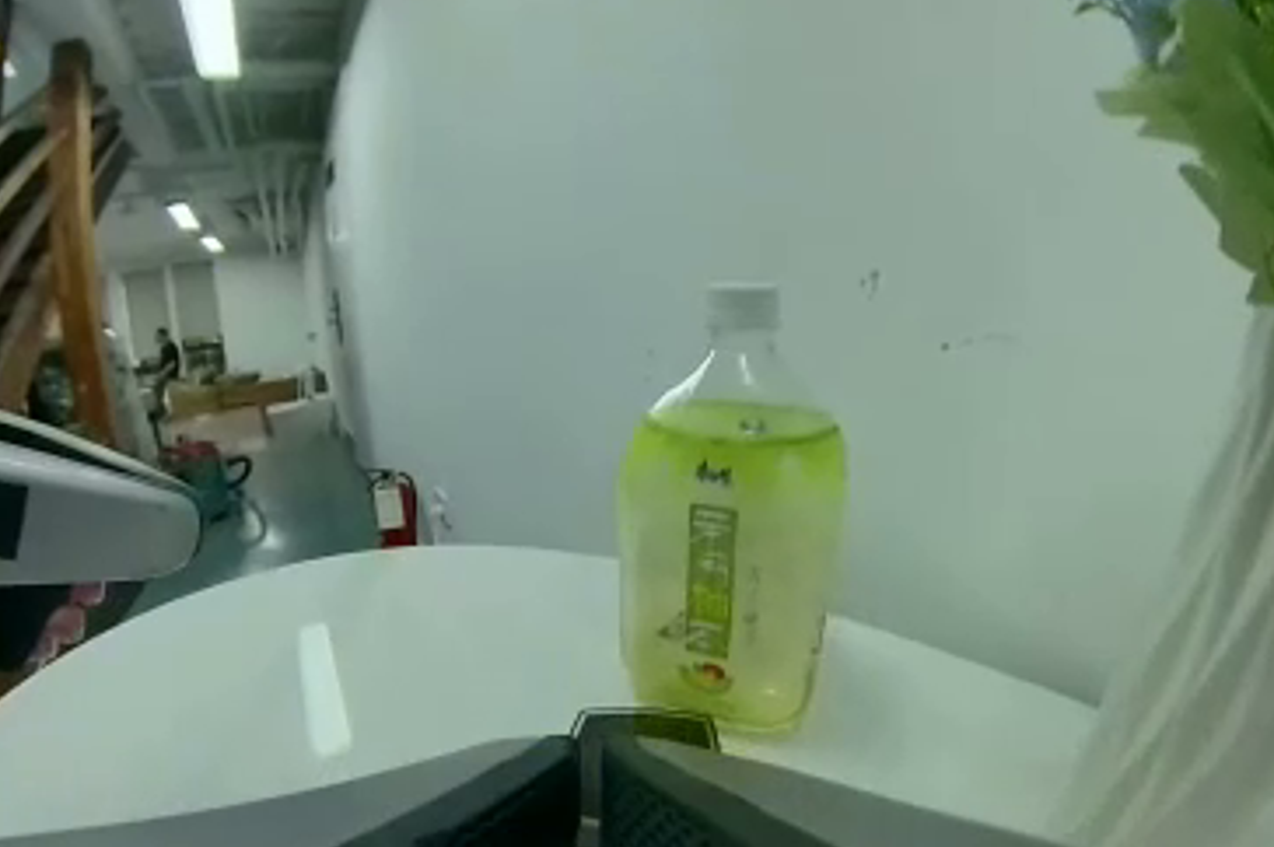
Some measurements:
| object width the yellow-green drink bottle | 9.6 cm |
| range to the yellow-green drink bottle | 20.4 cm |
